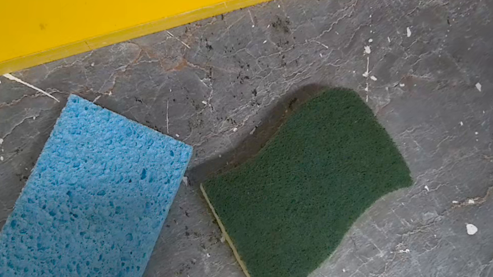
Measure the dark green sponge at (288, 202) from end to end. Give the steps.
True span ≈ 11.2 cm
Edges: (231, 247), (383, 129)
Span in the image = √((383 - 231)² + (247 - 129)²) = 192 px
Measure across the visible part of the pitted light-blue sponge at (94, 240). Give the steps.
True span ≈ 7.4 cm
Edges: (15, 206), (146, 263)
Span in the image = √((146 - 15)² + (263 - 206)²) = 143 px
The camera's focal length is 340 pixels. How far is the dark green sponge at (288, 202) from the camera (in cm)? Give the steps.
Distance from the camera = focal length · true span / span in the image = 340 · 11.2 / 192 = 19.8 cm
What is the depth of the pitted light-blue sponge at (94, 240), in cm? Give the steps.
Distance from the camera = focal length · true span / span in the image = 340 · 7.4 / 143 = 17.6 cm
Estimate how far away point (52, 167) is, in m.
0.18
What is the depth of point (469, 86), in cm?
24.3
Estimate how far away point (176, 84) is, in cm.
21.9
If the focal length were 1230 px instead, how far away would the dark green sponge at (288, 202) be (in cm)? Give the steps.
Distance from the camera = focal length · true span / span in the image = 1230 · 11.2 / 192 = 71.8 cm
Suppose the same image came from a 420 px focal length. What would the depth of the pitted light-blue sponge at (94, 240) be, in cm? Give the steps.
Distance from the camera = focal length · true span / span in the image = 420 · 7.4 / 143 = 21.7 cm
